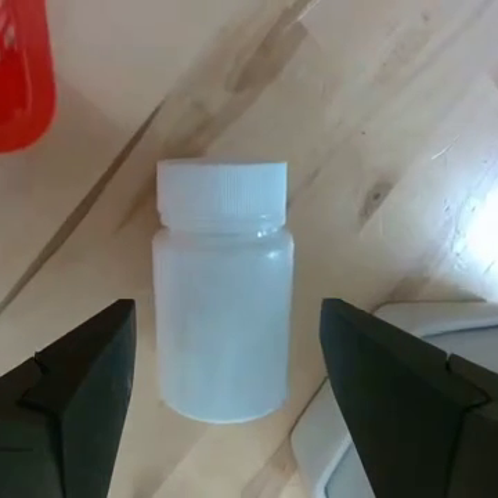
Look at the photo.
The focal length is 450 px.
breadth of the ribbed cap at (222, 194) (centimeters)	1.6
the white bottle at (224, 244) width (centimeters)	3.7
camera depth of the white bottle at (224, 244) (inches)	4.4
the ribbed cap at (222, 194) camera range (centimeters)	11.1
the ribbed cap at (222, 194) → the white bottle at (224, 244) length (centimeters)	1.2
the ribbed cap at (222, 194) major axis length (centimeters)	3.4
